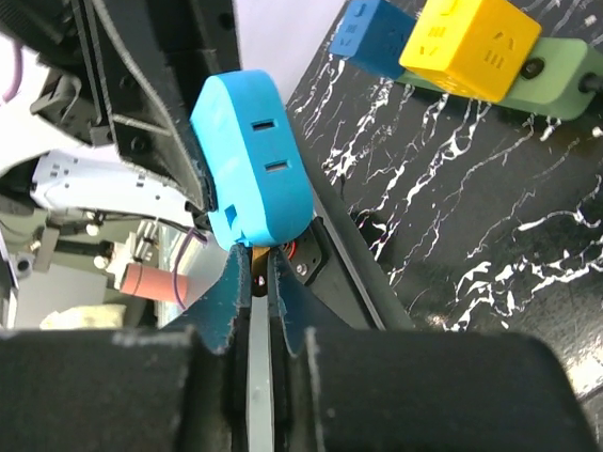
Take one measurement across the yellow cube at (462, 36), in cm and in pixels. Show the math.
True span ≈ 8.2 cm
Endpoints: (421, 14), (519, 67)
Apparent span = √((519 - 421)² + (67 - 14)²) = 111 px
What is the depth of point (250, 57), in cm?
73.4
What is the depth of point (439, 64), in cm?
29.0
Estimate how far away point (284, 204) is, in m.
0.121
